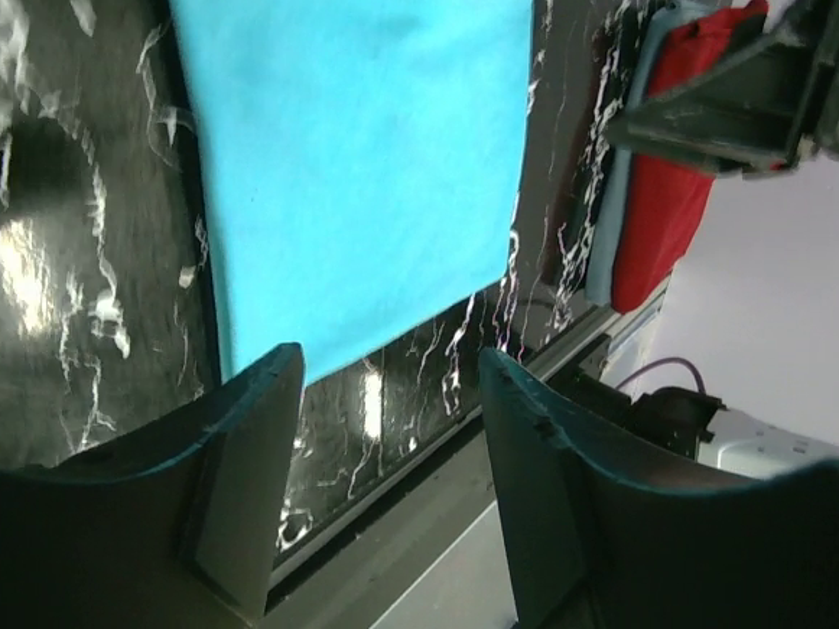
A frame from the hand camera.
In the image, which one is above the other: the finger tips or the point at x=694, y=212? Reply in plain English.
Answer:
In the image, the point at x=694, y=212 is above the finger tips.
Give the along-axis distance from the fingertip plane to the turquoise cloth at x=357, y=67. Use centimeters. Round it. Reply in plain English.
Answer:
13 centimeters more.
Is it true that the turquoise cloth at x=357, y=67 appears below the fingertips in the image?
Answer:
No.
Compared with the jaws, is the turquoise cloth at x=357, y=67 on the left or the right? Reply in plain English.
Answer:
Left, I think.
